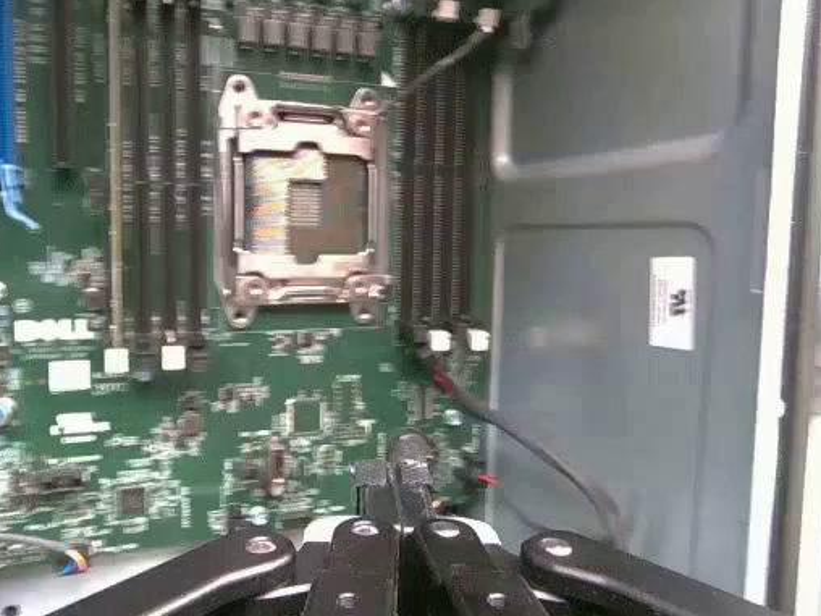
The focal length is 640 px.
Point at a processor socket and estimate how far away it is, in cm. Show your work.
Location: (301, 223)
Opposite edges: (216, 201), (387, 199)
Span in the image = √((387 − 216)² + (201 − 199)²) = 171 px
True span ≈ 7.1 cm
Distance from the camera = focal length × true span ÷ span in the image = 640 × 7.1 ÷ 171 = 26.6 cm
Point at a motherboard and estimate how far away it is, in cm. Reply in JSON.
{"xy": [149, 223], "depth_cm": 25.9}
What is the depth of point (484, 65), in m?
0.267
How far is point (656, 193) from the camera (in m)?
0.247
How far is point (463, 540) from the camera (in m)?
0.108
